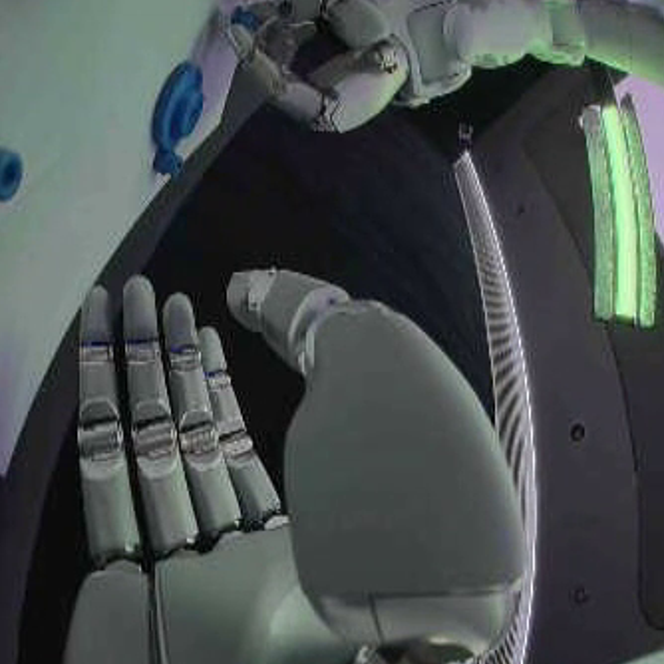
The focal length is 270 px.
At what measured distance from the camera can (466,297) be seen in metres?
1.857

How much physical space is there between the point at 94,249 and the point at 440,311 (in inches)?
63.98

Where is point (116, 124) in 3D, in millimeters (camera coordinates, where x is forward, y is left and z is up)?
(110, 122, 105)

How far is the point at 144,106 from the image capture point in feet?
0.427

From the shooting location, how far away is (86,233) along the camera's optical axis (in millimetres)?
125

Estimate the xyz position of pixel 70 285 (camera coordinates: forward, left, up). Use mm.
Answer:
(124, 171, 32)

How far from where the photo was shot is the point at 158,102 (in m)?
0.145

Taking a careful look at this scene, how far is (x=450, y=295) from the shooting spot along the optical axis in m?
1.697

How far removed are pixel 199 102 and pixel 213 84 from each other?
0.074 m

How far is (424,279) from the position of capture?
154.8 centimetres

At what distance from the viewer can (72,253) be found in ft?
0.381

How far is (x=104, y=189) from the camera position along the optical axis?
0.128m

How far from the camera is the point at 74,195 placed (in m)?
0.099

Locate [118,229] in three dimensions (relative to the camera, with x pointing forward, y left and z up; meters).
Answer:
(0.169, 0.169, 0.073)
